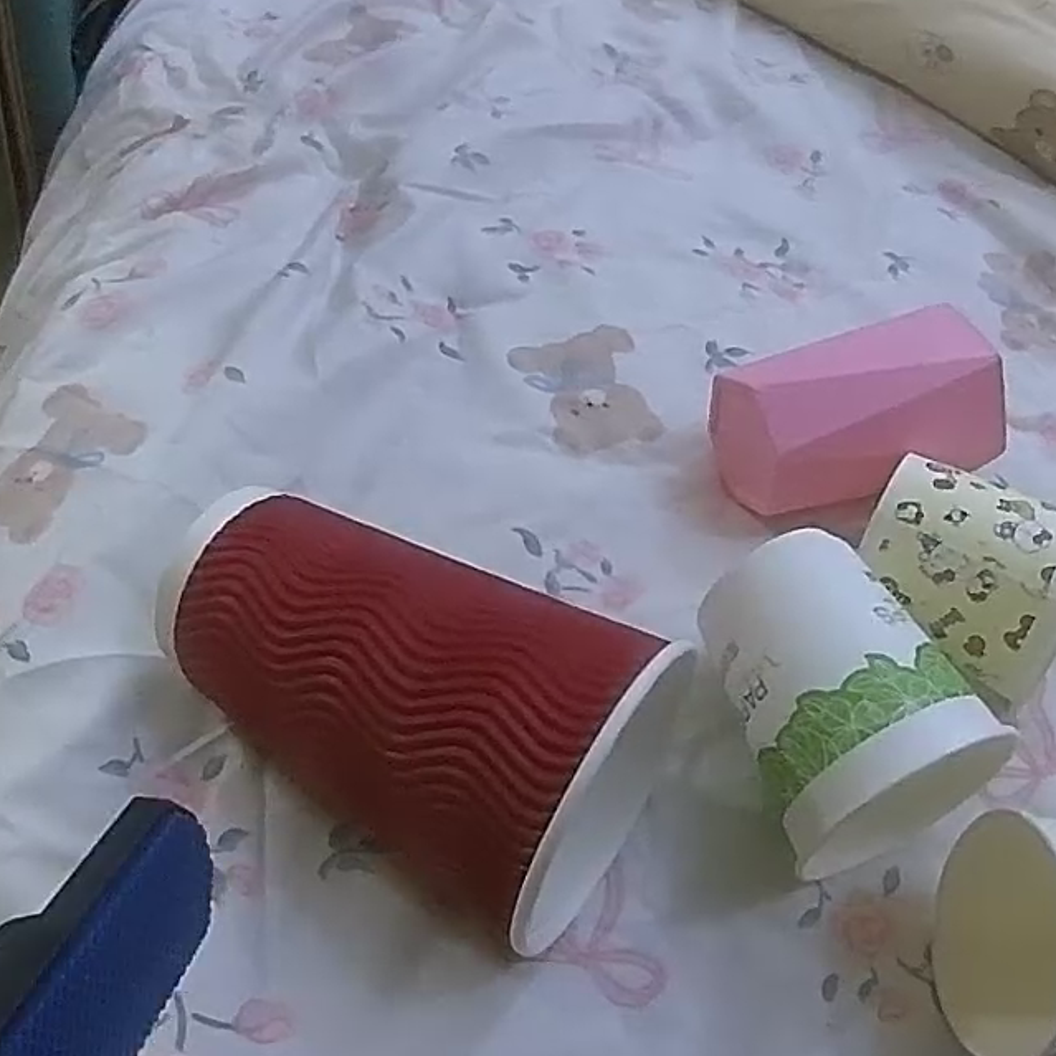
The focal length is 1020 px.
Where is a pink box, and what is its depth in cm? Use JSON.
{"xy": [858, 428], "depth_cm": 33.6}
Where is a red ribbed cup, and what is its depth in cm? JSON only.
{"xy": [420, 701], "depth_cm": 21.7}
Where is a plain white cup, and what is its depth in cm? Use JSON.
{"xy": [1015, 941], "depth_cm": 23.7}
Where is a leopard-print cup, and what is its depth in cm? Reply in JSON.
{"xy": [990, 569], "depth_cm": 29.8}
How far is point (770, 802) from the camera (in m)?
0.293
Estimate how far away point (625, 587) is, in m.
0.332
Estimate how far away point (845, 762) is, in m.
0.245
